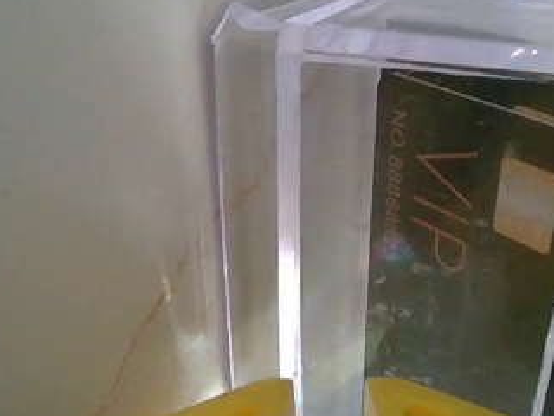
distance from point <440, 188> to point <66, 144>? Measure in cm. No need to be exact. 5 cm.
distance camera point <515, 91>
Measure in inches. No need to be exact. 3 in.
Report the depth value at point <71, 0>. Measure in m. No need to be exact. 0.06 m.
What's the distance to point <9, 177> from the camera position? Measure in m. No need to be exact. 0.06 m.
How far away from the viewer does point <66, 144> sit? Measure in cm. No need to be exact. 7 cm.
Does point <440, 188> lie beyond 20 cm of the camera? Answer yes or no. No.
